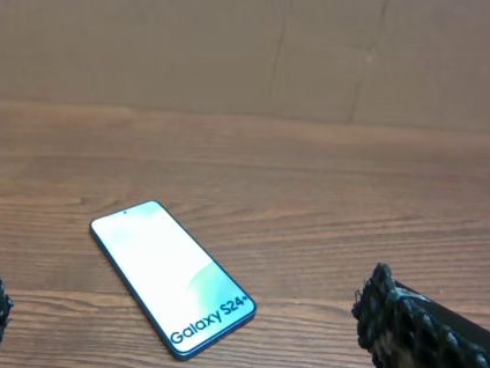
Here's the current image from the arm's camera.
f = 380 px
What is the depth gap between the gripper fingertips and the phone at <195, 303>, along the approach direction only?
13.6 cm

